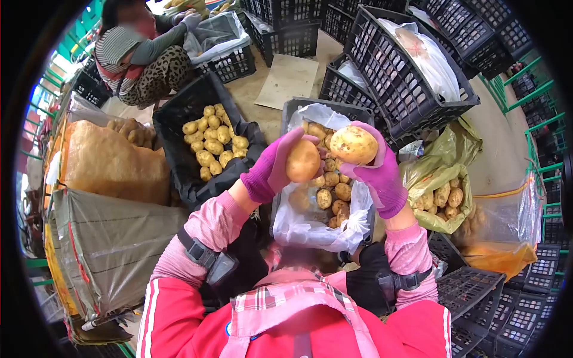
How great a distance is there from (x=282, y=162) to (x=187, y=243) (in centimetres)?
21.3

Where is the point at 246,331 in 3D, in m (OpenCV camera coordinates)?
(-0.062, 0.178, 0.181)

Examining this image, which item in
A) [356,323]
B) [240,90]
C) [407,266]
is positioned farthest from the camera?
[240,90]

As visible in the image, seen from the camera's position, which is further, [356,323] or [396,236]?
[396,236]

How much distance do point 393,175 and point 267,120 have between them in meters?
0.776

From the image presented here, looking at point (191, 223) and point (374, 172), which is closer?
point (374, 172)

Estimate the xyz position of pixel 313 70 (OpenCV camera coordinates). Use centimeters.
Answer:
(10.9, -71.2, 88.8)

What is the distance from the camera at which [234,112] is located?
1.932 feet

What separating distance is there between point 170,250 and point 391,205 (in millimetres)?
371

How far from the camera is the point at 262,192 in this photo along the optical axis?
301mm

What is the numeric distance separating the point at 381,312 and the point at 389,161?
0.396 metres

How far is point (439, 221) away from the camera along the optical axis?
1.583ft

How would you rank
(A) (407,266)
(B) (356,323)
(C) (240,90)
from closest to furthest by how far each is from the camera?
(B) (356,323) → (A) (407,266) → (C) (240,90)

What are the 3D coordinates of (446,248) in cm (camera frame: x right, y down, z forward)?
(70.3, 25.9, 60.5)

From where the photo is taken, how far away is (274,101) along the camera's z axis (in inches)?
34.86

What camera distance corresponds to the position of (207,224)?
27.4 centimetres

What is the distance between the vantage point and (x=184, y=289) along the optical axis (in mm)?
221

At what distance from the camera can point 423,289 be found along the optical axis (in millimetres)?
246

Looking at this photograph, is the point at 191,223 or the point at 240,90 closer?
the point at 191,223

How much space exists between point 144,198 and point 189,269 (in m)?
0.516

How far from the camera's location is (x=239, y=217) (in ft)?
0.988

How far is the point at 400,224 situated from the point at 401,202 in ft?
0.164

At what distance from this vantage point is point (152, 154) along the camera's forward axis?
605 mm
